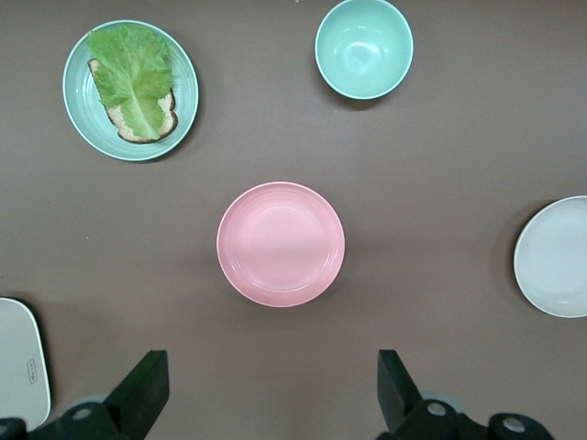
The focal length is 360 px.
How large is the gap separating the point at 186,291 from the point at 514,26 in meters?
0.656

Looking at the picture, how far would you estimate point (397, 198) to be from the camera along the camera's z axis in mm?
567

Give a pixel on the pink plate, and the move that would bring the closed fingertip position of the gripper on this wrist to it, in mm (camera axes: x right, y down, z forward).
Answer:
(281, 243), offset (-14, -31, 410)

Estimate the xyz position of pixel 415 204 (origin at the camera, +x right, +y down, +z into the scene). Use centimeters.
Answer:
(19.0, -3.1, 56.8)

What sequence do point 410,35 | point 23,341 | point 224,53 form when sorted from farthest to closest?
point 23,341
point 224,53
point 410,35

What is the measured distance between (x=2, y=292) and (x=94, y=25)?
462 millimetres

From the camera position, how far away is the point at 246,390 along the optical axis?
614mm

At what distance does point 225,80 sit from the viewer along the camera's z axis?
54.3cm

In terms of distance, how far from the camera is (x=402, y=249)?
1.897ft

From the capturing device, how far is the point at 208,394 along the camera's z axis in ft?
2.019

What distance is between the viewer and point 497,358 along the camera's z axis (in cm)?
60.2

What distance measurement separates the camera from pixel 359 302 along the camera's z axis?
0.591m

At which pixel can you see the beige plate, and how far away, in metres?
(556, 258), 0.570 metres

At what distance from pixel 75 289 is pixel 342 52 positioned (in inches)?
22.56

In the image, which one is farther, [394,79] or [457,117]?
[457,117]

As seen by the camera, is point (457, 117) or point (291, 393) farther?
point (291, 393)

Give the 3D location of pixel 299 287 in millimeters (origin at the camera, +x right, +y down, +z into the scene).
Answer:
(5, 103, 577)

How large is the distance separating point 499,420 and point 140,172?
572mm

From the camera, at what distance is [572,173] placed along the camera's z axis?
55.9 cm
